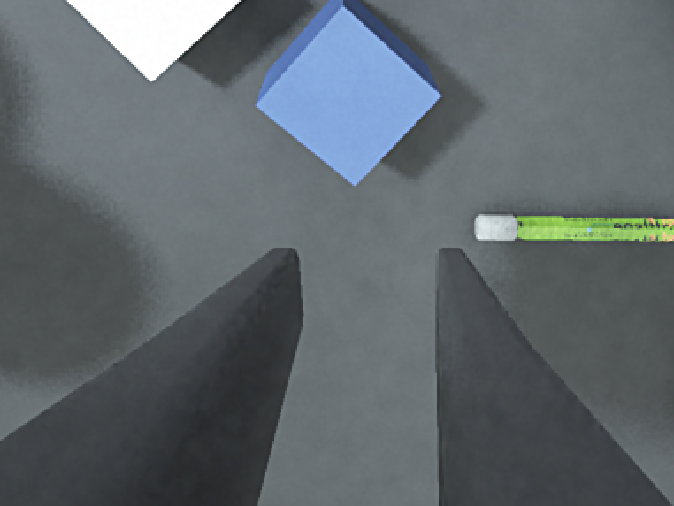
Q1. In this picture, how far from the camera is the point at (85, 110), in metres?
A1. 0.226 metres or so.

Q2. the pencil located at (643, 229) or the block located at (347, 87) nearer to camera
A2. The block, I think.

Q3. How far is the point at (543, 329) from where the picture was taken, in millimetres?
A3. Looks like 263 millimetres.

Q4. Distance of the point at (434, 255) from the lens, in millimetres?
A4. 249 millimetres, roughly.

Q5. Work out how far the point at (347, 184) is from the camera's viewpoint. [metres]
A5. Roughly 0.237 metres from the viewpoint.

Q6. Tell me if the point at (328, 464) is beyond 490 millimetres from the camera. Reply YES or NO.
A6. NO

